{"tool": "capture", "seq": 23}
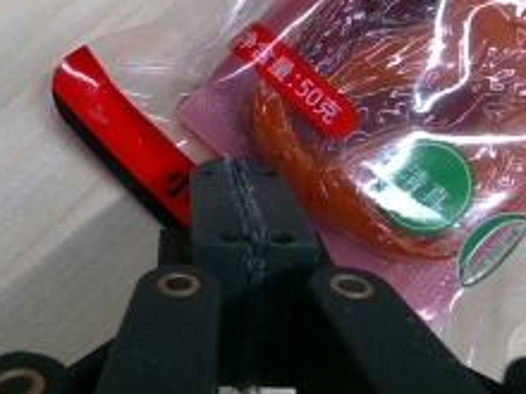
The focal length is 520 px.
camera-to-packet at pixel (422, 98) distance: 88 millimeters
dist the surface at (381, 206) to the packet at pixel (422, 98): 19 millimeters
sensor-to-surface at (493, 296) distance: 132 millimeters
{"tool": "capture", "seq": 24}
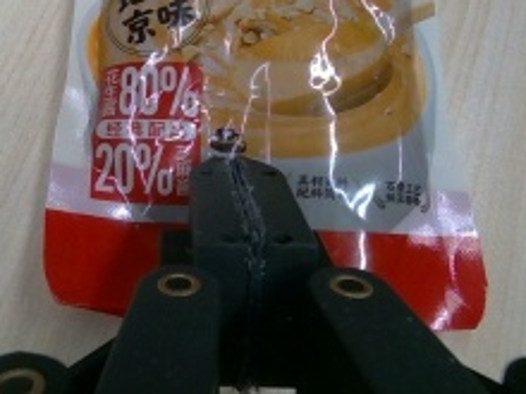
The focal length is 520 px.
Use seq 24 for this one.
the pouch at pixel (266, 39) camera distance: 109 millimeters
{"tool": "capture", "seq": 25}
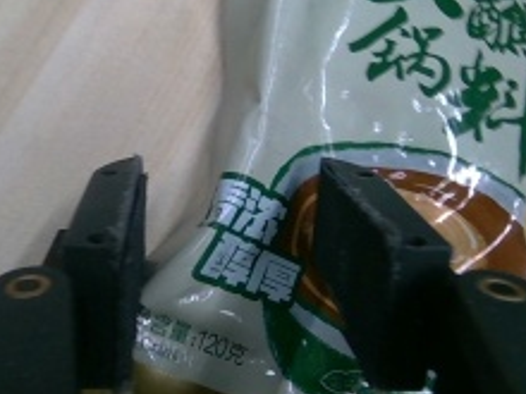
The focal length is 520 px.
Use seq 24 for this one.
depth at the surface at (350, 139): 110 millimeters
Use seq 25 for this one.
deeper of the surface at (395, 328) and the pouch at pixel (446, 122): The pouch at pixel (446, 122)
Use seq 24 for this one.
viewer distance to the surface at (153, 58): 107 millimeters
